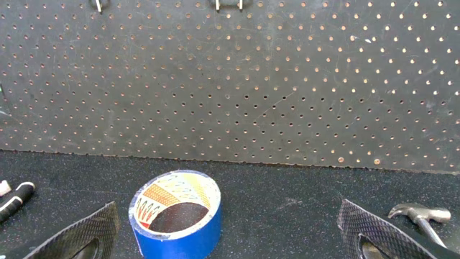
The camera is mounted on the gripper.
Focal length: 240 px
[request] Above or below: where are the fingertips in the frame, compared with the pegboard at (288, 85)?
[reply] below
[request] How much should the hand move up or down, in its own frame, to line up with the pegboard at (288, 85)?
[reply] 0.021 m down
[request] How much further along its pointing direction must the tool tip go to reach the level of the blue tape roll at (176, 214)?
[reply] around 0.125 m
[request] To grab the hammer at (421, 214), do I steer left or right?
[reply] right
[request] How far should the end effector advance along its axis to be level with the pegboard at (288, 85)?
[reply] around 0.231 m
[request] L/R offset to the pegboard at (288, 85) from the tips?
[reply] 0.074 m to the right
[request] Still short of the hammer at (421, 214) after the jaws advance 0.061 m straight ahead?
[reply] yes
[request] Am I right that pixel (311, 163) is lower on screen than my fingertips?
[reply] no
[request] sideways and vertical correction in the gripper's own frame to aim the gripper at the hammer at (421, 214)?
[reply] 0.209 m to the right; 0.127 m down
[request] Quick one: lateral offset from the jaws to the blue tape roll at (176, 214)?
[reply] 0.065 m to the left
